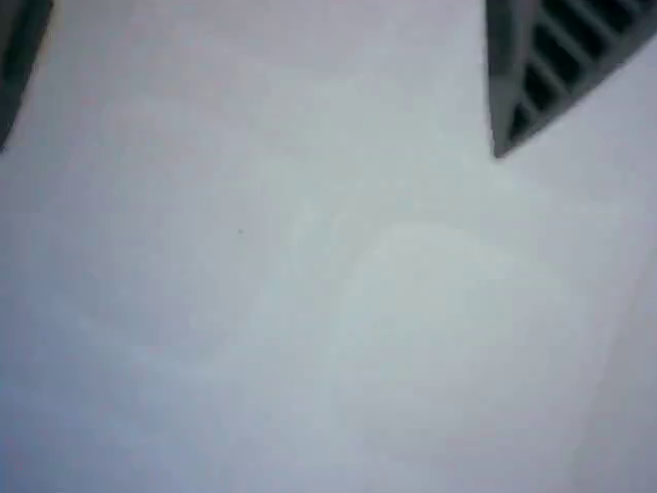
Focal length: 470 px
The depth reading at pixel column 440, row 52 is 23.6 centimeters.
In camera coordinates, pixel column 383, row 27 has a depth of 23.6 centimeters.
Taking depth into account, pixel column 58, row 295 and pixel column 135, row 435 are 8.1 centimeters apart.
